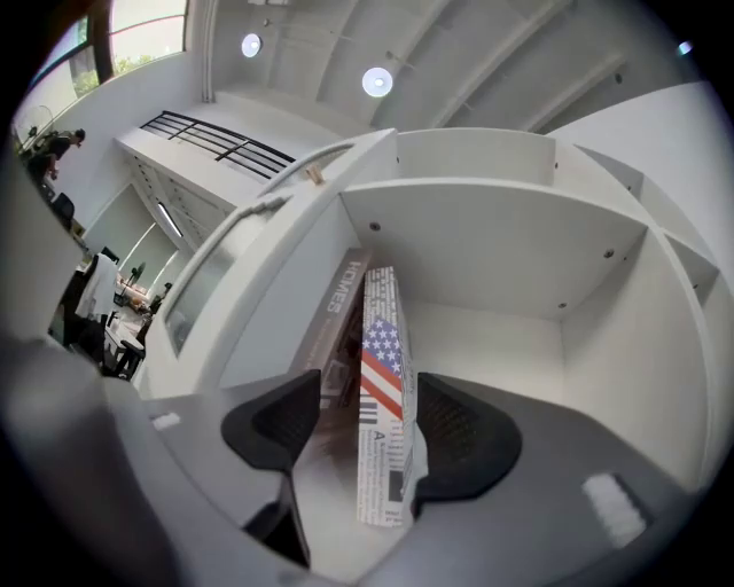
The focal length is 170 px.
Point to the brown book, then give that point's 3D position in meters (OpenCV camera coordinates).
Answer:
[341,311], at (-0.030, 0.022, 0.187)

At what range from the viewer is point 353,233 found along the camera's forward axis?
24.7 centimetres

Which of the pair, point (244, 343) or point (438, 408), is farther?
point (244, 343)

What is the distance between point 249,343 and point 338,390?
0.114 metres

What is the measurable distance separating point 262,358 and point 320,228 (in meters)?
0.144

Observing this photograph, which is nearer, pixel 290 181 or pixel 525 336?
pixel 525 336

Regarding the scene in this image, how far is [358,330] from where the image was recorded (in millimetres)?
210

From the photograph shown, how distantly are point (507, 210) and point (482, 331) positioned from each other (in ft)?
0.741

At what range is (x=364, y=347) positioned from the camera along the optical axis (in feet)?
0.521

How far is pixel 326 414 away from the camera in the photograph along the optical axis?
0.164 metres

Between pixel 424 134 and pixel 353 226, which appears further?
pixel 424 134

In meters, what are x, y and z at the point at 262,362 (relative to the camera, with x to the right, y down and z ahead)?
(-0.095, 0.064, 0.133)

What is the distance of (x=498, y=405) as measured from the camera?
0.048 m

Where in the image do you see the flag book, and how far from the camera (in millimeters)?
[381,402], 128 millimeters

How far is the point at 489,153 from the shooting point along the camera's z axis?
292mm

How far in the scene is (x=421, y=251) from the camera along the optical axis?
0.789 feet

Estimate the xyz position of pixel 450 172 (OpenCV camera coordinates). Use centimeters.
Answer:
(21.0, -30.6, 37.1)

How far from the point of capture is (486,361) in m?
0.257

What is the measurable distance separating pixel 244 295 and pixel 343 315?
0.098 m
